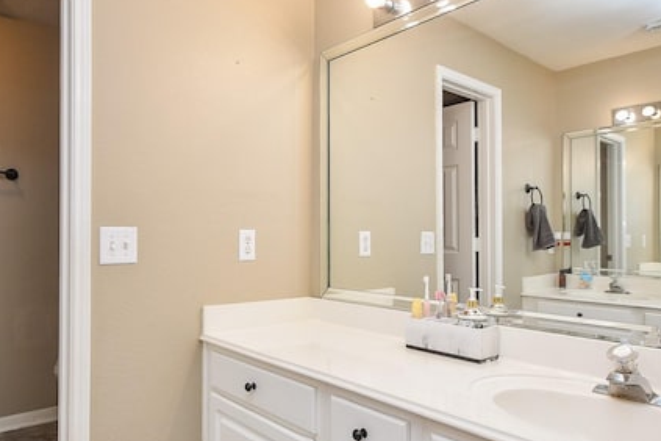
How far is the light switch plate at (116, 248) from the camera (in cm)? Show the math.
Opposite edges: (99, 245), (137, 245)
True span: about 12.9 cm
Apparent span = 137 - 99 = 38 px
Focal length: about 490 px
Depth = focal length * true span / apparent span = 490 * 12.9 / 38 = 166.3 cm
